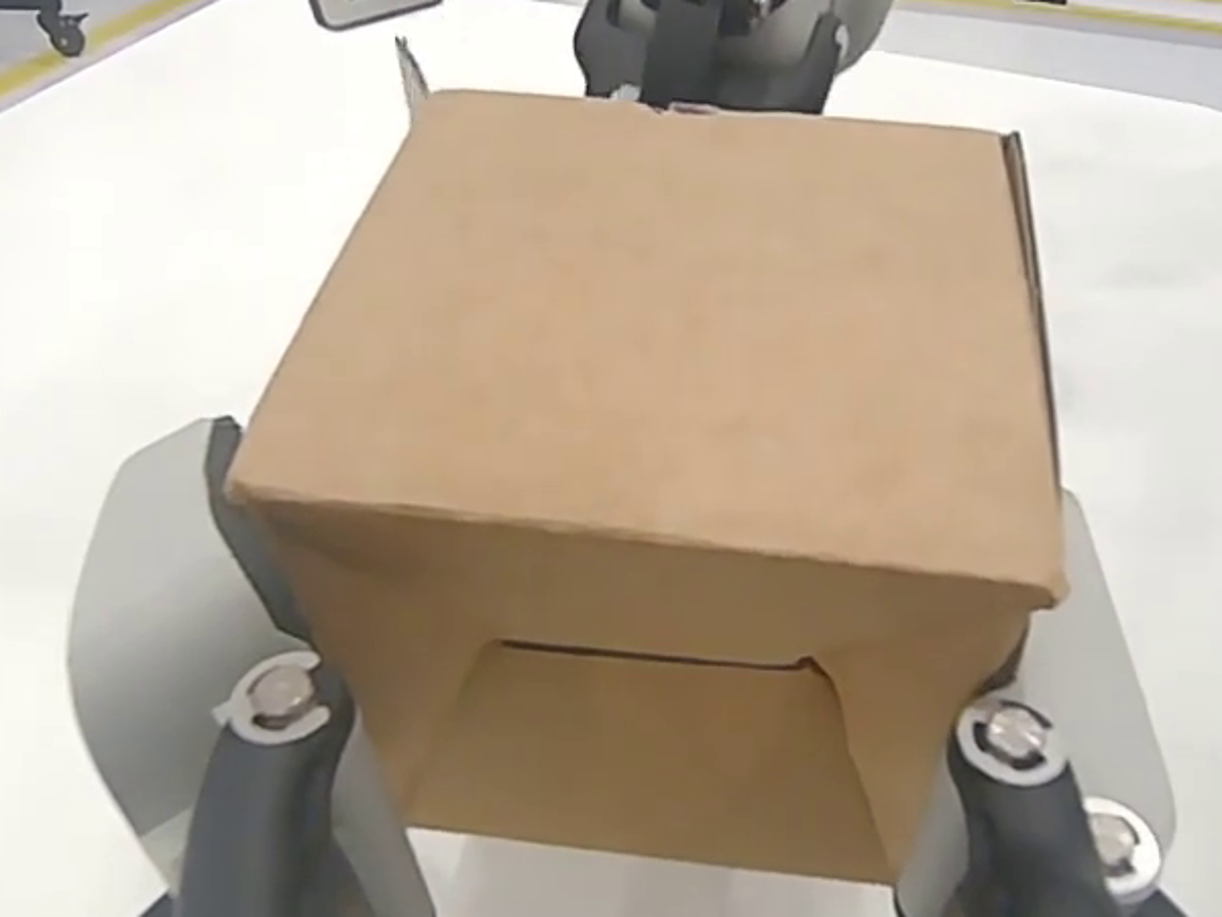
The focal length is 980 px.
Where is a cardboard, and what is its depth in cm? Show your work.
Position in the image: (644, 455)
Opposite edges: (241, 448), (1059, 517)
Size in pixels = √((1059 − 241)² + (517 − 448)²) = 821 px
Real size ≈ 7.9 cm
Distance from the camera = focal length × real size / size in pixels = 980 × 7.9 / 821 = 9.4 cm
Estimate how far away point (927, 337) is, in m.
0.107
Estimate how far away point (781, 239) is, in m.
0.117
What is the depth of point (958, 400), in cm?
10.1
